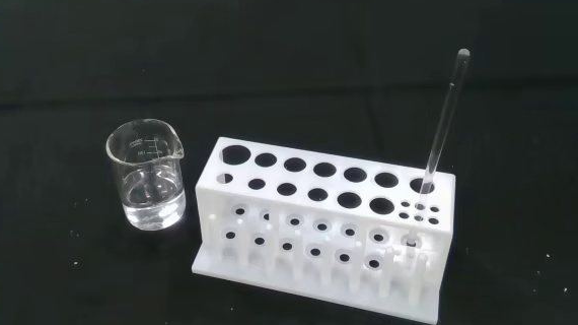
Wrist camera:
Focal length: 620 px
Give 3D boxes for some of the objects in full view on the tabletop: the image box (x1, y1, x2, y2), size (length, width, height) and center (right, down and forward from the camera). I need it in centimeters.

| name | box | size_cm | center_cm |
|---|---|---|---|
| white test tube rack | [193, 138, 455, 324] | [22.5, 9.8, 9.0] | [3.0, 6.0, 58.7] |
| glass beaker | [105, 119, 186, 231] | [7.1, 6.7, 9.8] | [-14.2, 1.4, 62.8] |

